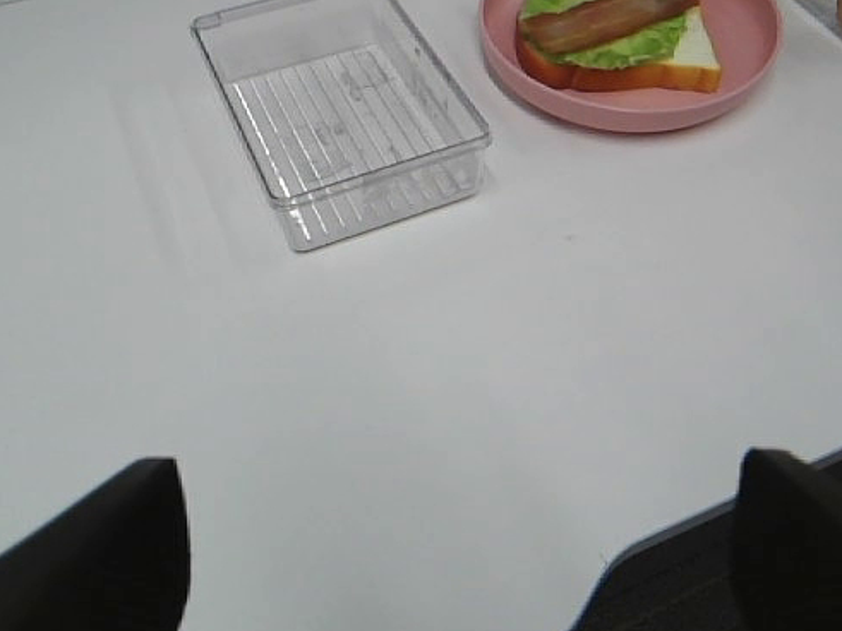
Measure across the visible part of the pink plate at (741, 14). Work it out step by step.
Real size ≈ 20.2 cm
Edge pixels: (482, 33), (779, 33)
Apparent size = 779 − 482 = 297 px
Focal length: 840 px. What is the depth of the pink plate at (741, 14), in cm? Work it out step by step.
Distance from the camera = focal length × real size ÷ apparent size = 840 × 20.2 ÷ 297 = 57.1 cm
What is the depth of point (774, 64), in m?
0.605
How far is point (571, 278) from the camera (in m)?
0.481
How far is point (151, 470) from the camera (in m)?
0.109
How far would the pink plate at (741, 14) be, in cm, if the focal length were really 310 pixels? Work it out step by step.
Distance from the camera = focal length × real size ÷ apparent size = 310 × 20.2 ÷ 297 = 21.1 cm
